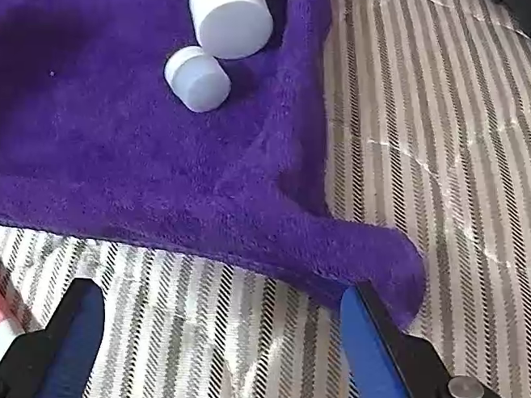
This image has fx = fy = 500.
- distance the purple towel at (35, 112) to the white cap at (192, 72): 92 millimetres
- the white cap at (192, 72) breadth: 30 millimetres
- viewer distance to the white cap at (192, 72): 209 millimetres
